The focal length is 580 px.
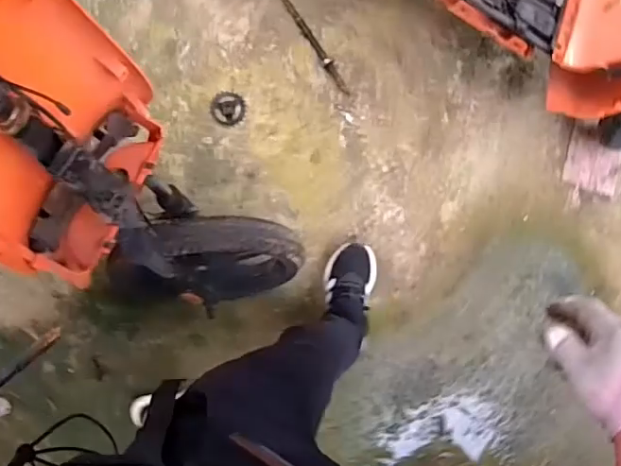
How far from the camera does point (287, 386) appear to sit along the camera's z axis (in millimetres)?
729

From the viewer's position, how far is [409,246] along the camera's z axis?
1.319 metres

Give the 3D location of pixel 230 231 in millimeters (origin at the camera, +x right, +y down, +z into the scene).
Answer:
(-134, -2, 975)

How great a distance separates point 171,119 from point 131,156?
1.667 ft

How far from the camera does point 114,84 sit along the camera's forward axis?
68.9 centimetres

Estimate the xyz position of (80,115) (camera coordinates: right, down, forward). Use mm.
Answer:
(-293, -142, 686)

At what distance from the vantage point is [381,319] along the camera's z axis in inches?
52.72

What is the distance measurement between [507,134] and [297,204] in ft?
1.776

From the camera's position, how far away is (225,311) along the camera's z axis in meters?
1.339

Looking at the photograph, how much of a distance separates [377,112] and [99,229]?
0.760m

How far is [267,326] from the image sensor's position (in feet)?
4.282

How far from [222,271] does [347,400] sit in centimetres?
46.5

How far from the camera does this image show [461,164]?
1.342m

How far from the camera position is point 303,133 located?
51.57 inches

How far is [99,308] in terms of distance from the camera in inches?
50.69

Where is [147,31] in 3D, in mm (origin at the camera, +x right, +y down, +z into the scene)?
(-393, -473, 1290)
